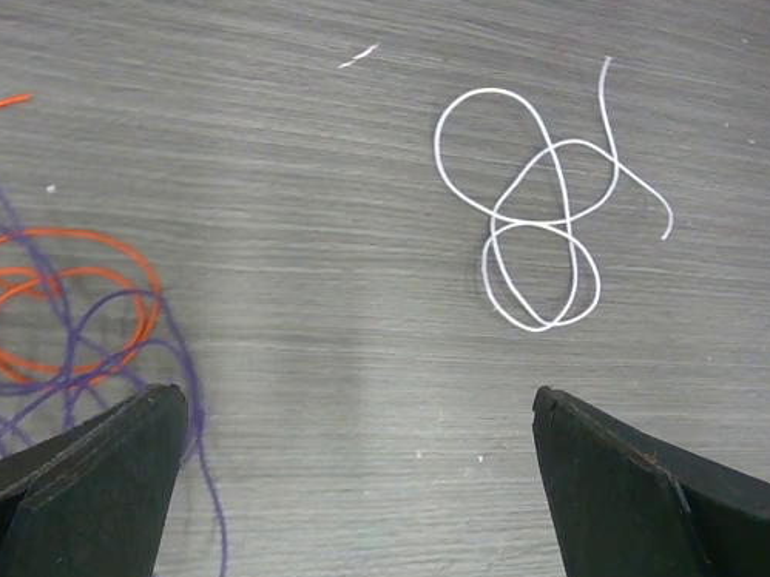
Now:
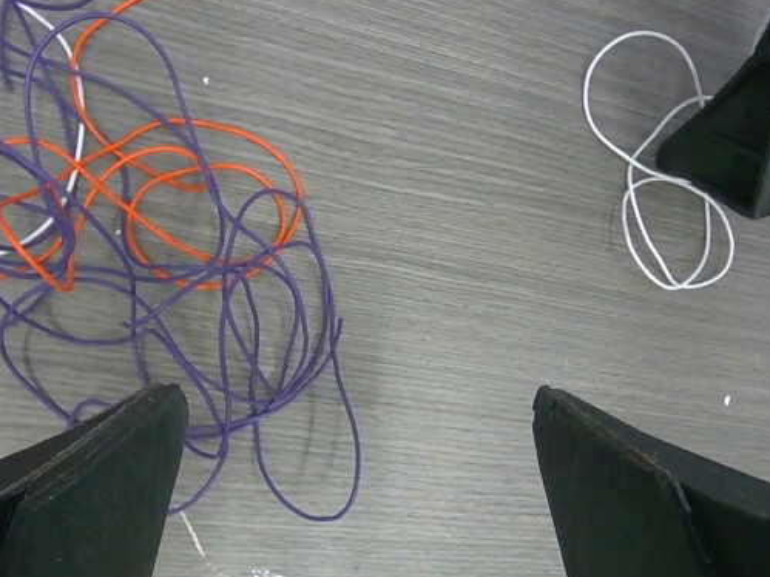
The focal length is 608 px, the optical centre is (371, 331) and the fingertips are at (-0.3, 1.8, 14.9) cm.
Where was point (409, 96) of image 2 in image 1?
[258, 177]
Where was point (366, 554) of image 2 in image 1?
out of view
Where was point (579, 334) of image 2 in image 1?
[452, 384]
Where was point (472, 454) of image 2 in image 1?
[354, 512]
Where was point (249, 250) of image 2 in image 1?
[110, 346]
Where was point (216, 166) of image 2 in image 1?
[68, 272]
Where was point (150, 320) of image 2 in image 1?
[15, 427]
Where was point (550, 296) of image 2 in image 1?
[418, 352]
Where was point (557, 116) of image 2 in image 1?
[411, 176]
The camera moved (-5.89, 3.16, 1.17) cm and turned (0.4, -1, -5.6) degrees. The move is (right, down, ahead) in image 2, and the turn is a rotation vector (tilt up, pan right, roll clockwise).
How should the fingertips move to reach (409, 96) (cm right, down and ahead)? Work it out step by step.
Match in image 1: (258, 177)
Lens distortion: small
With the camera's turn undone = (258, 177) rotated by (-0.4, 1, 5.6) degrees = (284, 172)
Disparity in x = 284 - 409 = -125 px
Pixels from centre = 284 - 371 = -87 px
Depth = (focal length × move right - pixels from centre × move ahead) / disparity = (608 × (-5.89) - (-87) × 1.17) / (-125) = (-3581.12 - (-101.79)) / (-125) = -3479.33 / (-125) = 27.8 cm
Right of the camera = (x - centre x) × depth / focal length = (409 - 371) × 27.8 / 608 = 1.7 cm
Down from the camera = (y - centre y) × depth / focal length = (96 - 331) × 27.8 / 608 = -10.7 cm
From the fingertips = (right, down, depth) - fingertips = (1.7, -10.7, 27.8) - (-0.3, 1.8, 14.9) = (2.0, -12.5, 12.9) cm
Would closing now pinch that exact spot? no
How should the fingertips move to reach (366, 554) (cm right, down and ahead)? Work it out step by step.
Match in image 1: out of view, so can't triangulate
Depth ≈ 26.6 cm
Right of the camera = (x - centre x) × depth / focal length = (366 - 371) × 26.6 / 608 = -0.2 cm
Down from the camera = (y - centre y) × depth / focal length = (554 - 331) × 26.6 / 608 = 9.8 cm
From the fingertips = (right, down, depth) - fingertips = (-0.2, 9.8, 26.6) - (-0.3, 1.8, 14.9) = (0.1, 8.0, 11.7) cm
Would closing now pinch that exact spot? no
